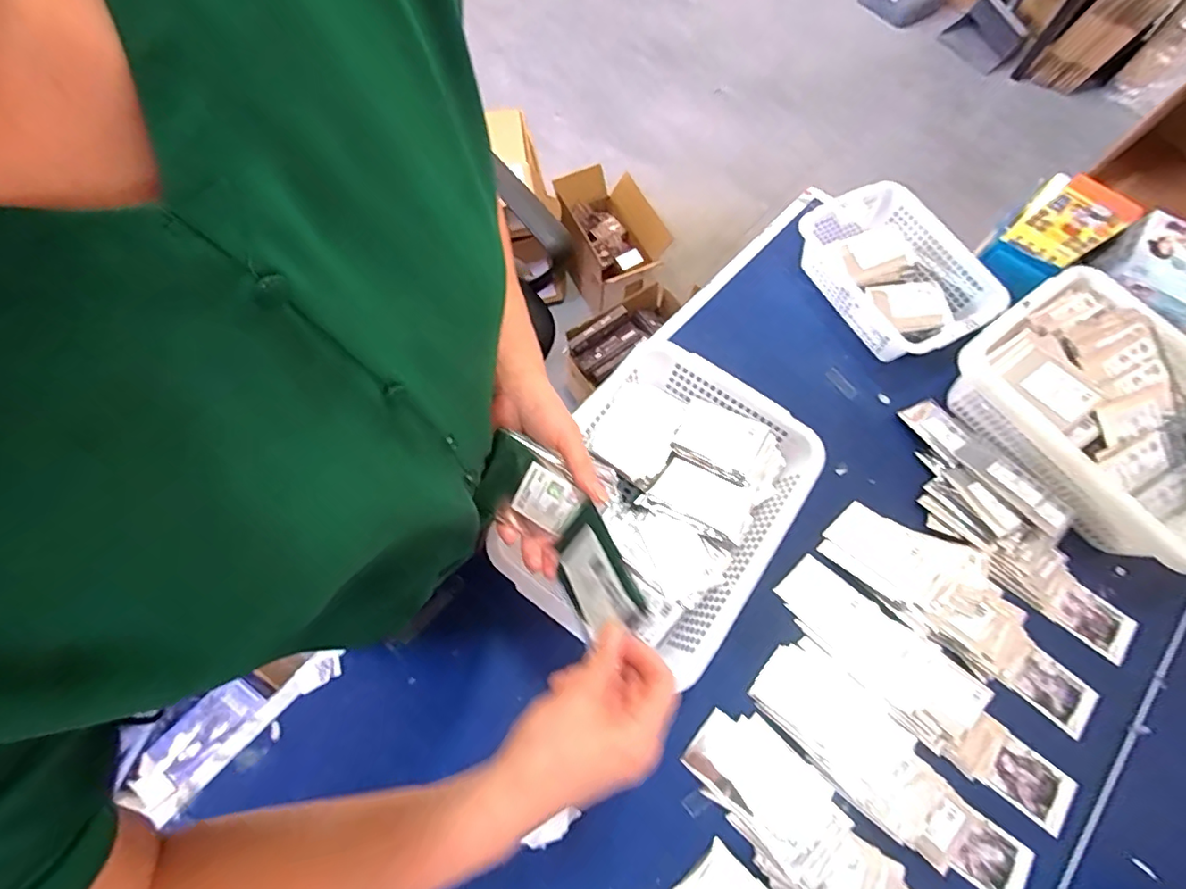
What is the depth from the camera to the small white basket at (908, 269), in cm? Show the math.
Edges: (835, 197), (956, 342)
Actual span across the view ≈ 28.0 cm
Span in pixels = √((956 - 835)² + (342 - 197)²) = 189 px
Focal length ≈ 540 px
Depth = focal length · actual span / span in pixels = 540 · 28.0 / 189 = 80.0 cm
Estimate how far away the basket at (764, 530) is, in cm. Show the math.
Edges: (737, 378), (575, 637)
Actual span across the view ≈ 37.0 cm
Span in pixels = √((737 - 575)² + (637 - 378)²) = 305 px
Depth = focal length · actual span / span in pixels = 540 · 37.0 / 305 = 65.5 cm
